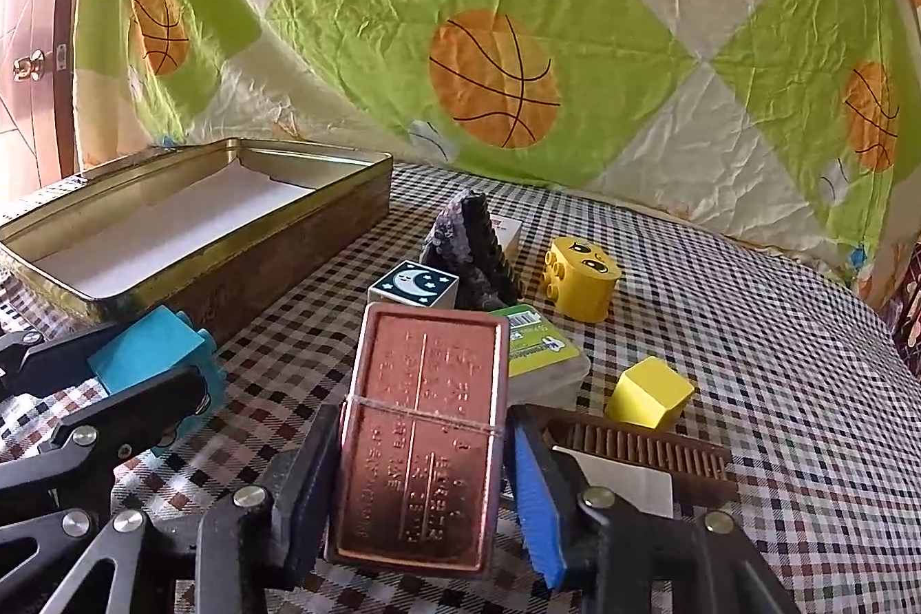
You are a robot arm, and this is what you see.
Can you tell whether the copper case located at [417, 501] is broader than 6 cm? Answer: No.
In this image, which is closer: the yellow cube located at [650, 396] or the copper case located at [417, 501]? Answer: The copper case.
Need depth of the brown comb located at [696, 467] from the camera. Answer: ~13.3 cm.
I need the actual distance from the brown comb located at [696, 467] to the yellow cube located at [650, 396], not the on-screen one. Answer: ~3.7 cm.
